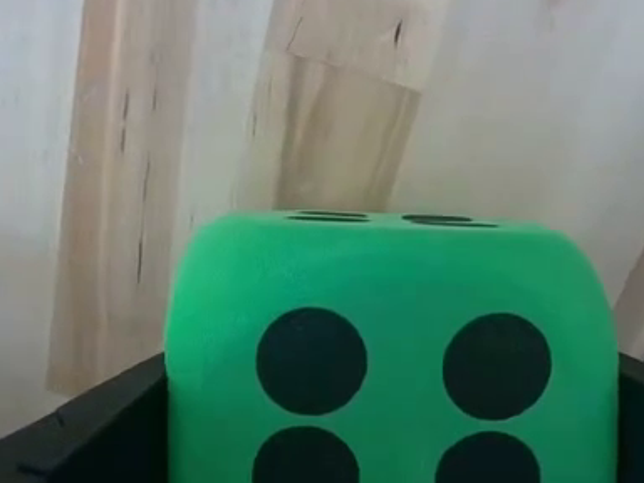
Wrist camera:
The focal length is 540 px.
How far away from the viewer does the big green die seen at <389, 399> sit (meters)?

Approx. 0.081 m

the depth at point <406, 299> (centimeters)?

Approx. 8.0 cm

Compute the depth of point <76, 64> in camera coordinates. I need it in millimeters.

Approx. 146 mm

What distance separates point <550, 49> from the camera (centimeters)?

Approx. 14.2 cm

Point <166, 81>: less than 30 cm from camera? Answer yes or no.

Yes

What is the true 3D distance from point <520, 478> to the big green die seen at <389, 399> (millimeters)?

Approx. 24 mm

